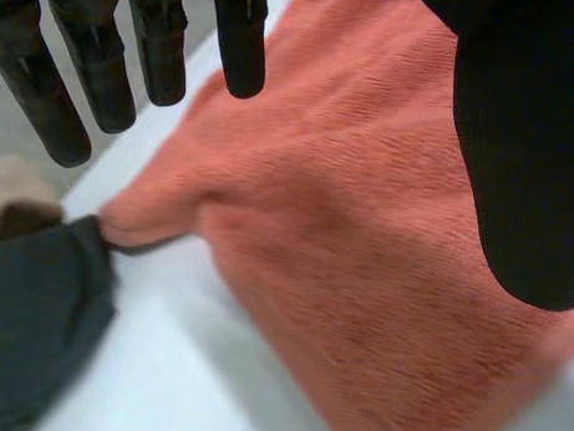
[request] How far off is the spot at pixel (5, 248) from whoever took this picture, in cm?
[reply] About 24.6 cm
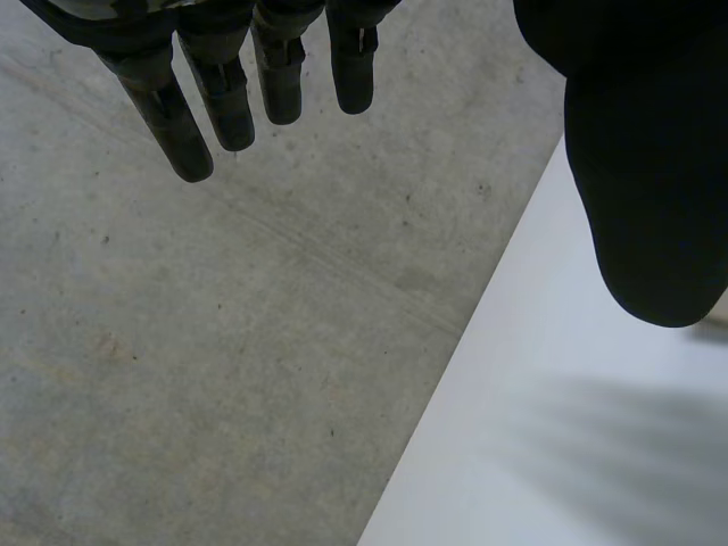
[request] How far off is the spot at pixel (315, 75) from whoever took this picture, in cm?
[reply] About 66.3 cm
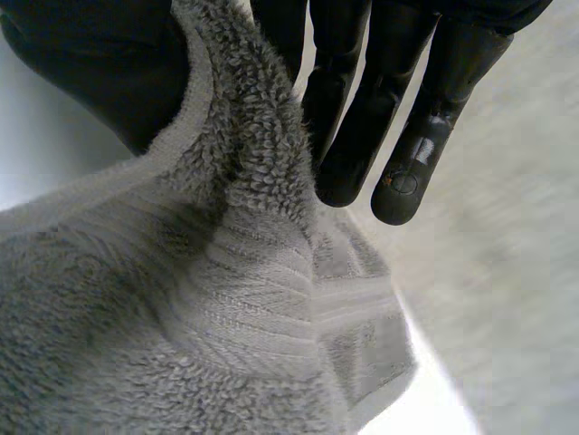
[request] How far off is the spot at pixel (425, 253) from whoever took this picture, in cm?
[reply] About 51.4 cm
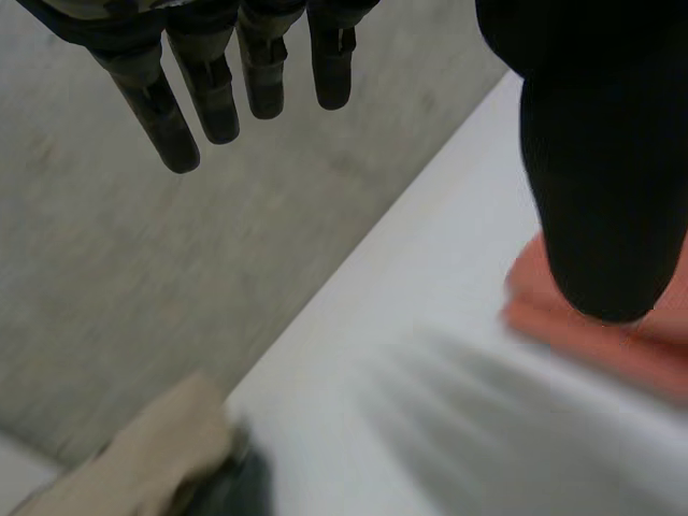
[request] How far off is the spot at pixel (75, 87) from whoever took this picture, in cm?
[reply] About 54.5 cm
